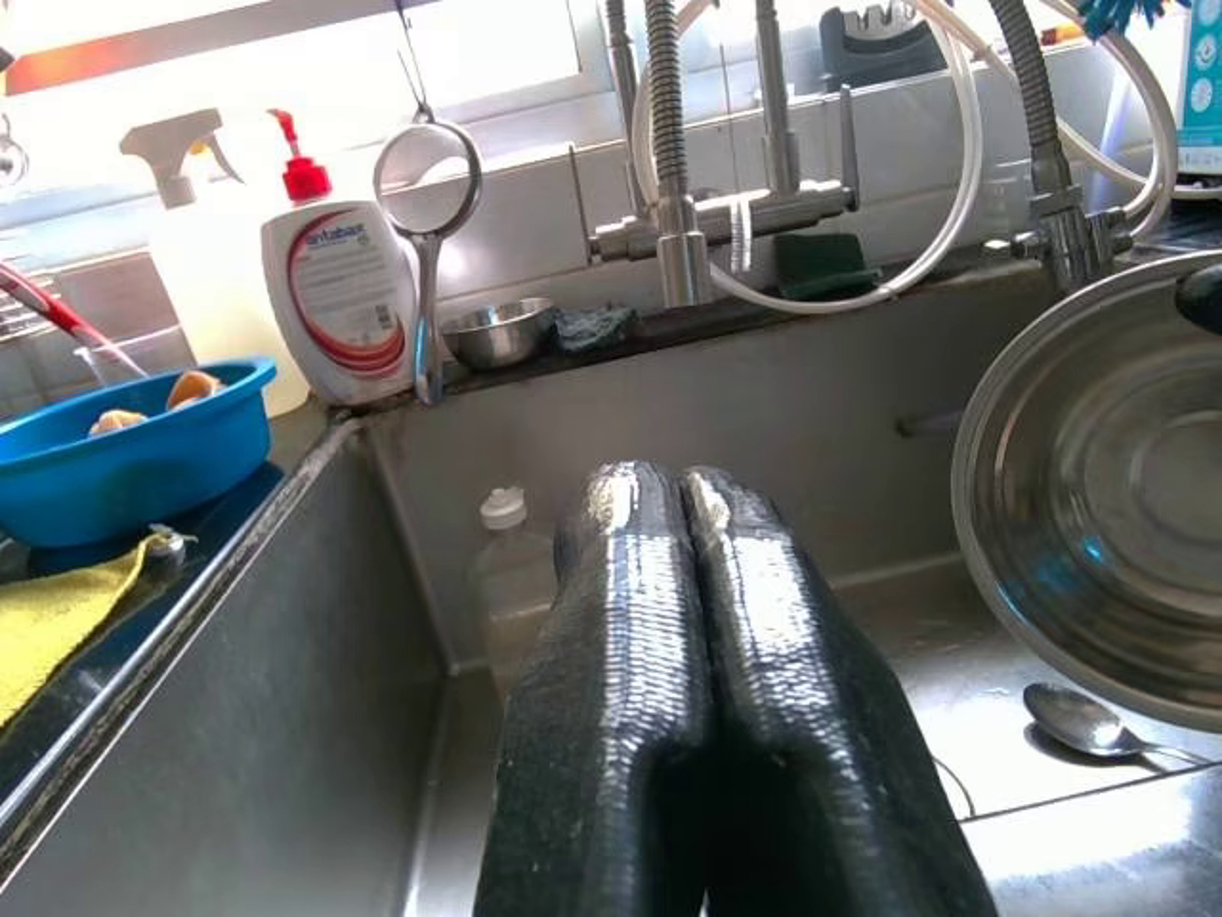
### how long is the steel bowl near 503,335
A rough figure will do.
74 mm.

